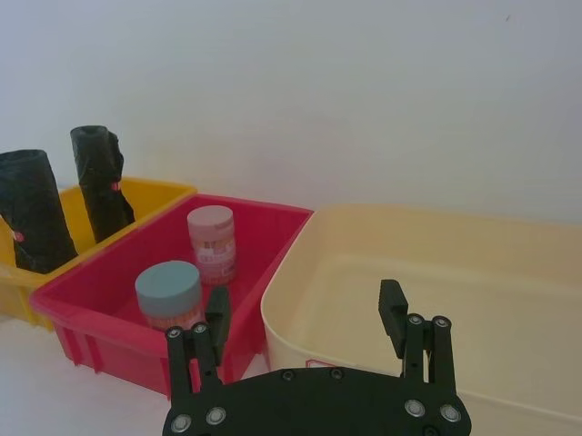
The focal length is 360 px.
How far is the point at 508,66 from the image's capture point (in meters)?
0.386

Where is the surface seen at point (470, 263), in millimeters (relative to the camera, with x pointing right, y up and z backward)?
(211, -53, -412)

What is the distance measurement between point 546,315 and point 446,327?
0.961 feet

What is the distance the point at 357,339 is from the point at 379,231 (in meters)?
0.143

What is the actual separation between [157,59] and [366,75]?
299 mm

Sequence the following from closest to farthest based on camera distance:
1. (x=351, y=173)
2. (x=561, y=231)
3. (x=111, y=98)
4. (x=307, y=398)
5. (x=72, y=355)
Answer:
(x=307, y=398) → (x=72, y=355) → (x=561, y=231) → (x=351, y=173) → (x=111, y=98)

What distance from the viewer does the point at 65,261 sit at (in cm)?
37.0

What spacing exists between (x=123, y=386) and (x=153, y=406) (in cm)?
3.6

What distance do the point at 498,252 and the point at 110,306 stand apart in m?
0.420

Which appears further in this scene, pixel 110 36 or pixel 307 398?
pixel 110 36

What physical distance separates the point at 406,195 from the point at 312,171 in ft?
0.445

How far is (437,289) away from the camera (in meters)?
0.399

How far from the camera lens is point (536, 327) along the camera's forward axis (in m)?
0.344

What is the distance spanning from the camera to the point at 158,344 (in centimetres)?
24.2

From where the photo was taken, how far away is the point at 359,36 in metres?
0.420

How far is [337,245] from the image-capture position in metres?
0.445

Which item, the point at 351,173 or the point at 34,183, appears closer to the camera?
the point at 34,183

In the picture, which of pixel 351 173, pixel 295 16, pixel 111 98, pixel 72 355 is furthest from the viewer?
pixel 111 98

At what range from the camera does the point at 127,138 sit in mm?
602

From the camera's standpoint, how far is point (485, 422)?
0.198 metres

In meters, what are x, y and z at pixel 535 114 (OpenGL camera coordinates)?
(0.276, 0.116, -0.397)

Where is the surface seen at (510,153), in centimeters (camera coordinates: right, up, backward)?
(26.4, 7.8, -42.2)
